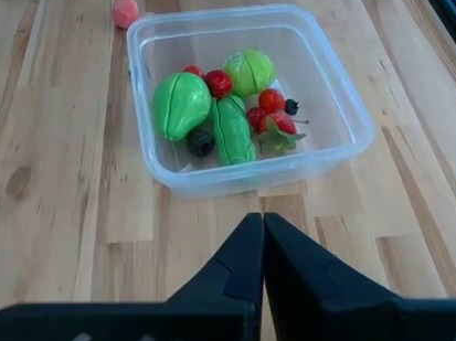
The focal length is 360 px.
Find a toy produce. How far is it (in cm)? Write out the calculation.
Position in the image: (182, 95)
Opposite edges: (160, 82), (197, 125)
Apparent size = √((197 - 160)² + (125 - 82)²) = 57 px
Real size ≈ 4.9 cm
Depth = focal length · real size / apparent size = 360 · 4.9 / 57 = 30.9 cm
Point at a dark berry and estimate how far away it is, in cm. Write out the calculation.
Position in the image: (199, 138)
Opposite edges: (189, 132), (210, 152)
Apparent size = √((210 - 189)² + (152 - 132)²) = 29 px
Real size ≈ 2.6 cm
Depth = focal length · real size / apparent size = 360 · 2.6 / 29 = 32.3 cm
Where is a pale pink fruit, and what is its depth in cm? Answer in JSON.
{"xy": [126, 10], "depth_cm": 39.0}
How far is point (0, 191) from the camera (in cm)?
29.0
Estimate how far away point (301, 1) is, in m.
0.46
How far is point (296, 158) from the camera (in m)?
0.26
